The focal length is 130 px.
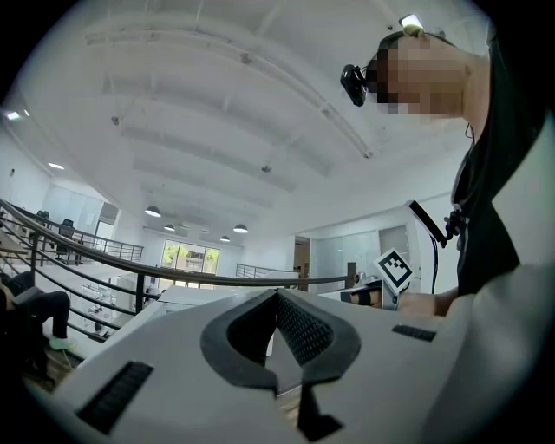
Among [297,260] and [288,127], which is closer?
[288,127]

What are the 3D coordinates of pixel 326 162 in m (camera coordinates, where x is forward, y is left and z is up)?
(3.100, -1.257, 1.561)

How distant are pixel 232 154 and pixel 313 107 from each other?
2.308m

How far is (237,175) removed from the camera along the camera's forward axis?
3.862 meters

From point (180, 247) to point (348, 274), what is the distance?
6.659m

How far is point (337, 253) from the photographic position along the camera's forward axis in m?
4.623

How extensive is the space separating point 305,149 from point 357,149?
114.6 centimetres

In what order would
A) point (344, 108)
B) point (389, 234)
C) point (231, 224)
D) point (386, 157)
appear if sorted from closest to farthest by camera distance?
point (344, 108) < point (386, 157) < point (389, 234) < point (231, 224)

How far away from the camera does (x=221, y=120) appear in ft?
6.584

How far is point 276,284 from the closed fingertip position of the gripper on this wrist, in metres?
1.391

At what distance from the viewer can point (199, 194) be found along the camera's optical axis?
177.34 inches

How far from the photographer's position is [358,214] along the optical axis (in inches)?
100.30

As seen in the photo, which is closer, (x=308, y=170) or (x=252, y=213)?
(x=308, y=170)

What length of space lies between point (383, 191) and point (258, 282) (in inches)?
109.53

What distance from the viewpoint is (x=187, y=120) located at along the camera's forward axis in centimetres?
205.0

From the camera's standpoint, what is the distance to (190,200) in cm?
484.6

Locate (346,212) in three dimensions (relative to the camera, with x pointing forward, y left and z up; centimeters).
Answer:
(279.4, -156.8, 25.0)

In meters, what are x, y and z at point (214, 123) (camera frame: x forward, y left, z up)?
(2.227, 1.334, 2.106)

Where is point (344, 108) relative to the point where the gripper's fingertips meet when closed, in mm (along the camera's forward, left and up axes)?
(1481, -1078, 1910)

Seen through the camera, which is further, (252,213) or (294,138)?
(252,213)

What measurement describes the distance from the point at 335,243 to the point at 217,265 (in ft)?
17.332

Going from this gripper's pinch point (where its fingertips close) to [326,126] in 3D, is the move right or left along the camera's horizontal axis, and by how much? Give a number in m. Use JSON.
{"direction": "right", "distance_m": 0.930}

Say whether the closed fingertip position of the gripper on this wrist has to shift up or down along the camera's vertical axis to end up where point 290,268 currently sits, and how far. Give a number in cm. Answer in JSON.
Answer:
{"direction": "down", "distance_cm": 156.3}

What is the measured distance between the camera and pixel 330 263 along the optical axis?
15.460 feet

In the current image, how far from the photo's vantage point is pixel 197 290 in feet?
1.958

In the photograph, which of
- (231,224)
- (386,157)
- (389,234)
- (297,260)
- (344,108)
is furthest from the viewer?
(231,224)

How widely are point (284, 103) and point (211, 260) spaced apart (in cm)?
639.9
